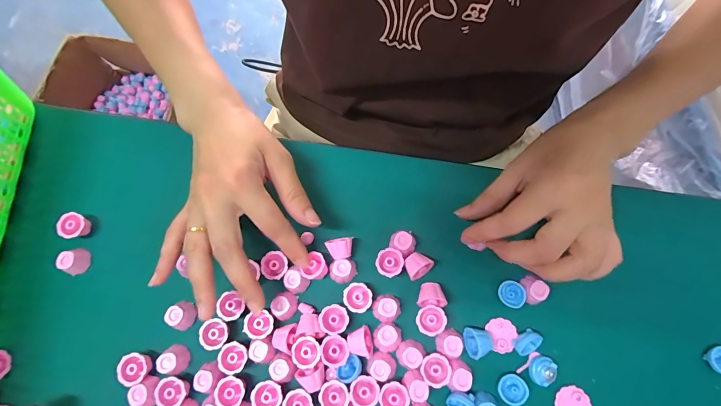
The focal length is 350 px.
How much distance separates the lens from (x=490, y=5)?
19.7 cm

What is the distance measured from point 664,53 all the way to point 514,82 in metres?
0.11

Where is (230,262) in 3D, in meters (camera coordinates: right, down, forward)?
(-0.083, 0.038, 0.225)

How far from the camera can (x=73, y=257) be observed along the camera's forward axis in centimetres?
27.0

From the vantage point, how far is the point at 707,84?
257 millimetres

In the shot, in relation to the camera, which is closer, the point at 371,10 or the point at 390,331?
the point at 371,10

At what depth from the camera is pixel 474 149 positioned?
35.4 cm

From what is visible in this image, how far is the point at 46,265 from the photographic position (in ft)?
0.92

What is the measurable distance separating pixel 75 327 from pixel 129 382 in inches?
2.85

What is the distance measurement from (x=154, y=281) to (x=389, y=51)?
0.735 feet

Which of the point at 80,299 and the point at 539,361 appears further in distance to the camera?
the point at 80,299

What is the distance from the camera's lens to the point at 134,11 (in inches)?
10.72

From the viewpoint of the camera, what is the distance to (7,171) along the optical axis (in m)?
0.28

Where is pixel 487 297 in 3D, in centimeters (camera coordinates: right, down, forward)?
(9.5, 7.1, 26.4)

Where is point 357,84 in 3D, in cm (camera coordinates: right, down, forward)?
(-0.2, -9.7, 29.0)

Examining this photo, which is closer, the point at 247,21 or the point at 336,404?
the point at 336,404

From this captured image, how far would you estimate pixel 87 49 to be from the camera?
2.576 ft

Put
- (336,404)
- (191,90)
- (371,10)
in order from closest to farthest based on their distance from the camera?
(371,10) < (336,404) < (191,90)

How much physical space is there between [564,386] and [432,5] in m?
0.27

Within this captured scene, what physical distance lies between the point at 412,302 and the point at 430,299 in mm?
16

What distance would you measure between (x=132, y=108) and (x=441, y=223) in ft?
2.73

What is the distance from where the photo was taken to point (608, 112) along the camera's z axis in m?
0.25

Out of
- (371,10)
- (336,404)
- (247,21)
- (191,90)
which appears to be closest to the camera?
(371,10)
